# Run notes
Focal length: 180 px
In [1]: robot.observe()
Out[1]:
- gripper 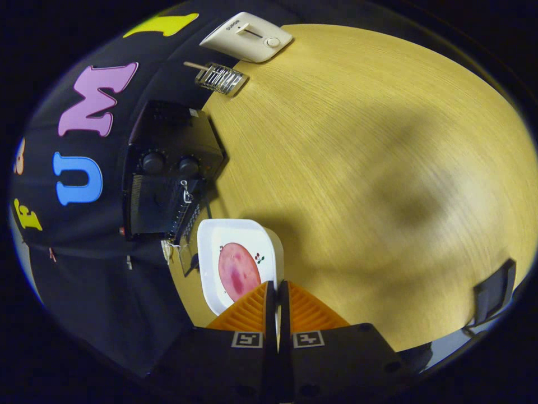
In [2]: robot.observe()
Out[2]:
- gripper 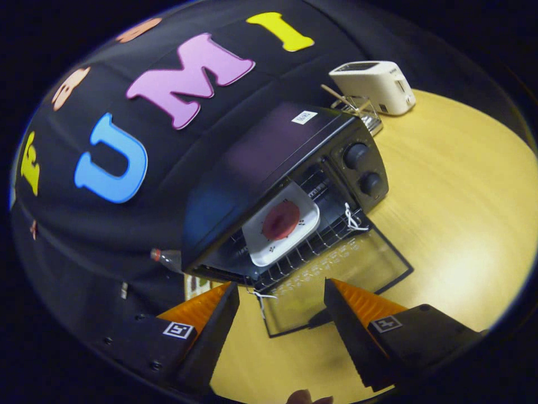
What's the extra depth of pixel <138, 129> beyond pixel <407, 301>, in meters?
Pixel <138, 129> sits deeper in the scene than pixel <407, 301>, by 0.283 m.
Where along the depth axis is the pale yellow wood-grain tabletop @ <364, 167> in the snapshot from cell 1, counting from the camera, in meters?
The distance between the camera and the pale yellow wood-grain tabletop @ <364, 167> in the snapshot from cell 1 comes out to 0.158 m.
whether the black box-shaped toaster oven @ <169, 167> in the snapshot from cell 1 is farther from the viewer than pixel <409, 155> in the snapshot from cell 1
yes
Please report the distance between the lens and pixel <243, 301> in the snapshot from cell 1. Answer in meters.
The distance between the camera and pixel <243, 301> in the snapshot from cell 1 comes out to 0.105 m.
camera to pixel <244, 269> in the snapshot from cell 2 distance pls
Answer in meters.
The camera sees pixel <244, 269> in the snapshot from cell 2 at a depth of 0.359 m.
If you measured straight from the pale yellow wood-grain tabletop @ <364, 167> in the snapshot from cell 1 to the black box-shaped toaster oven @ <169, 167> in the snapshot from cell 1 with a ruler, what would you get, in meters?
distance from the pale yellow wood-grain tabletop @ <364, 167> in the snapshot from cell 1 to the black box-shaped toaster oven @ <169, 167> in the snapshot from cell 1 is roughly 0.291 m
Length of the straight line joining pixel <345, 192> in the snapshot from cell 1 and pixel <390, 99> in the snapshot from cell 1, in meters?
The distance of pixel <345, 192> in the snapshot from cell 1 from pixel <390, 99> in the snapshot from cell 1 is about 0.137 m.
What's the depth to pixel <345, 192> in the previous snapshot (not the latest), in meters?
Seen from the camera, pixel <345, 192> in the previous snapshot (not the latest) lies at a depth of 0.175 m.
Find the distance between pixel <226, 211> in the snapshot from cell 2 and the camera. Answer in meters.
The distance between the camera and pixel <226, 211> in the snapshot from cell 2 comes out to 0.233 m.
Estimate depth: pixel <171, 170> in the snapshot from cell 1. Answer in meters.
The camera depth at pixel <171, 170> in the snapshot from cell 1 is 0.275 m.
